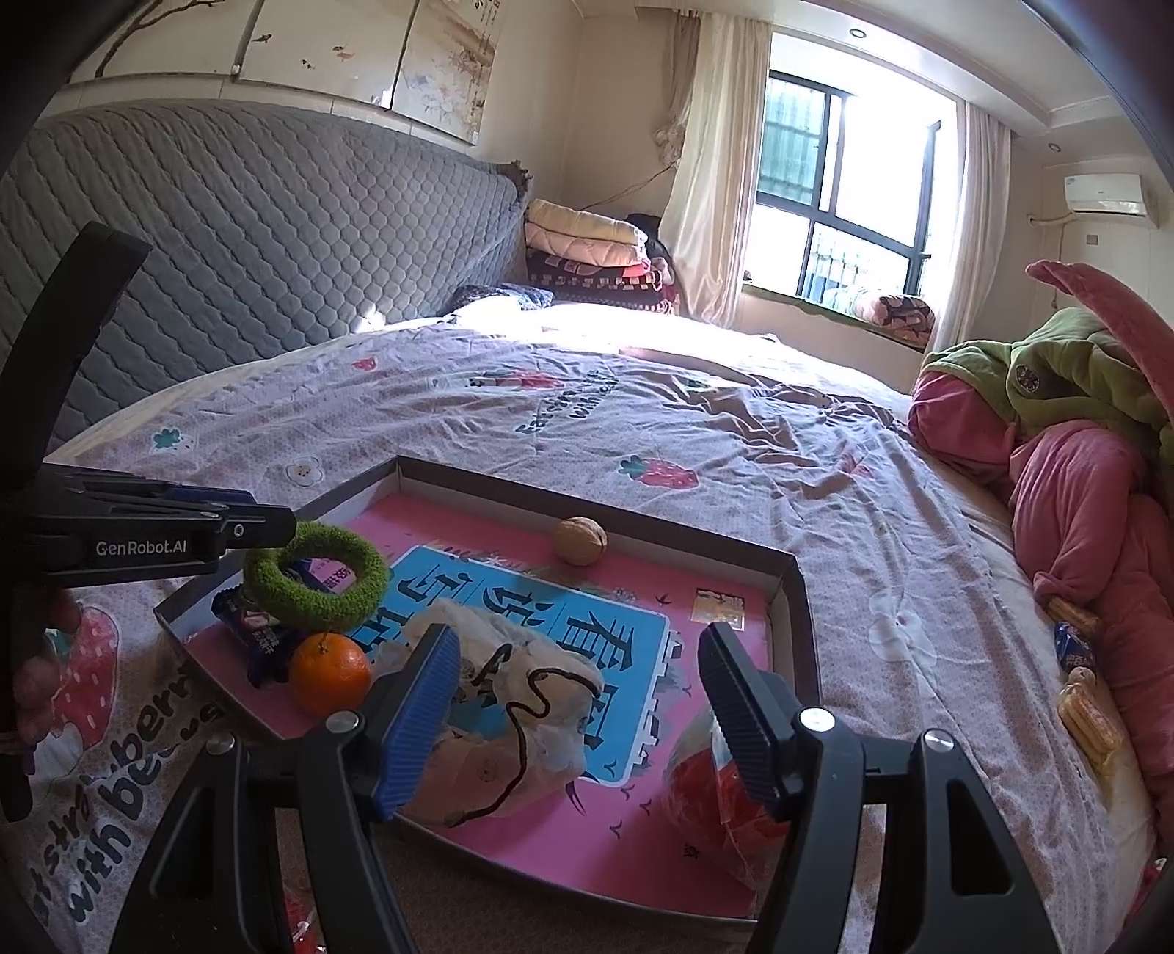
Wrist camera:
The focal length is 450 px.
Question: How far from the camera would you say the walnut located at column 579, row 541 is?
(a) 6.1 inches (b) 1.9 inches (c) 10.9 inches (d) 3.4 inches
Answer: c

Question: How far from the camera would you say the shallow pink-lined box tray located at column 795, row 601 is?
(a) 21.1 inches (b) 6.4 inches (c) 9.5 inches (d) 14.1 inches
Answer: c

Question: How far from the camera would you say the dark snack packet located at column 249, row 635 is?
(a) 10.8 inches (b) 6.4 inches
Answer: b

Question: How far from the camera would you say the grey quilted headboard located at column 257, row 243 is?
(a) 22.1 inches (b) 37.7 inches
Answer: a

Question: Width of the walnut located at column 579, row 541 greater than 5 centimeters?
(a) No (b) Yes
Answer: a

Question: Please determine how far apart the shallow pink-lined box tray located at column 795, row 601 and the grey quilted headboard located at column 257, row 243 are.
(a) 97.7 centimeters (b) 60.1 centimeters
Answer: a

